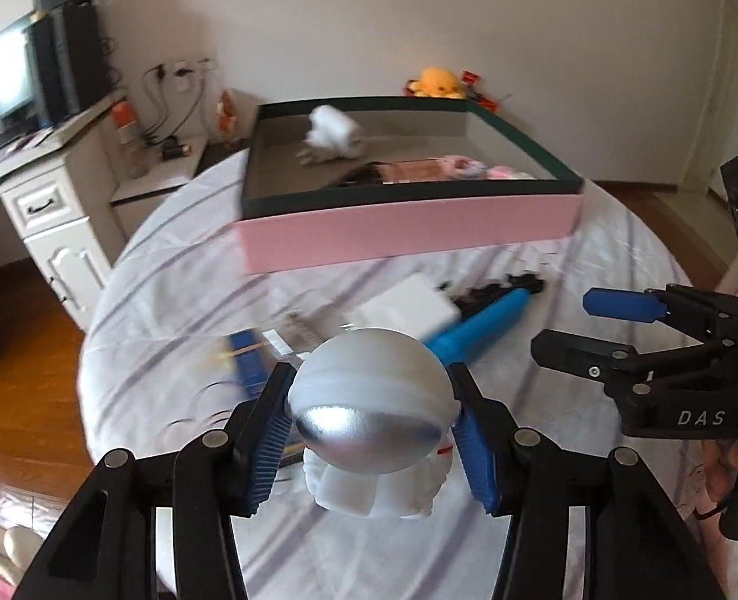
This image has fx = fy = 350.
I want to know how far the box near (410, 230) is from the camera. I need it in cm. 24.7 centimetres
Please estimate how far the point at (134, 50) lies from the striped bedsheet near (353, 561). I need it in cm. 148.0 centimetres
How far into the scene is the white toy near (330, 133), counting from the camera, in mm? 332 millimetres
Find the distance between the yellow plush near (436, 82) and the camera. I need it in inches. 42.3 inches
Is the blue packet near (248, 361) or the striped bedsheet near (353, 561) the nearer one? the striped bedsheet
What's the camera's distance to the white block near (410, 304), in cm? 19.4 centimetres
